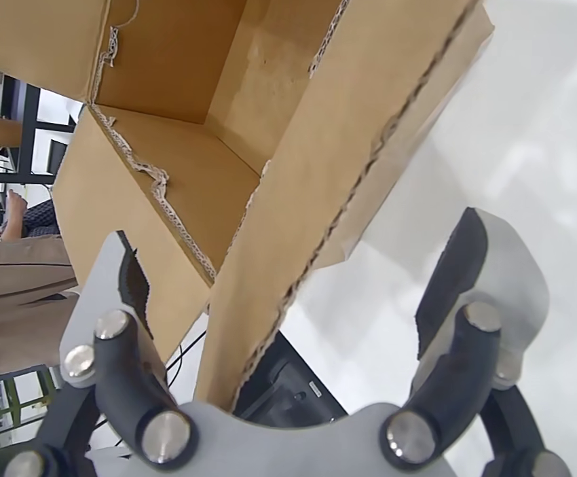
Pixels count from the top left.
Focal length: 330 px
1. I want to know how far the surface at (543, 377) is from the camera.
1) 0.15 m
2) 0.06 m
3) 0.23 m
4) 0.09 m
3) 0.23 m
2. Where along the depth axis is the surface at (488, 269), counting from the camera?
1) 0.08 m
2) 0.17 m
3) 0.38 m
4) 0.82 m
1) 0.08 m
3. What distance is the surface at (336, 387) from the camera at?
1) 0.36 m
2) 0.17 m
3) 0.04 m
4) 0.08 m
1) 0.36 m
